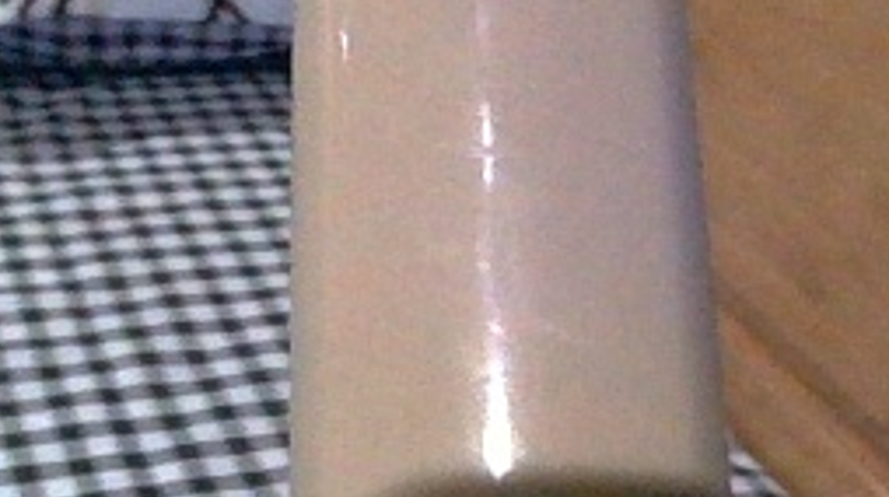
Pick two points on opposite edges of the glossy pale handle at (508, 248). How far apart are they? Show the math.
Real size ≈ 2.3 cm
Opposite edges: (298, 256), (704, 241)
Apparent size = sqrt((704 - 298)^2 + (256 - 241)^2) = 406 px
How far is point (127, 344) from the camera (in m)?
0.58
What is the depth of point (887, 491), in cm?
52.9
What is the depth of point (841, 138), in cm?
53.6
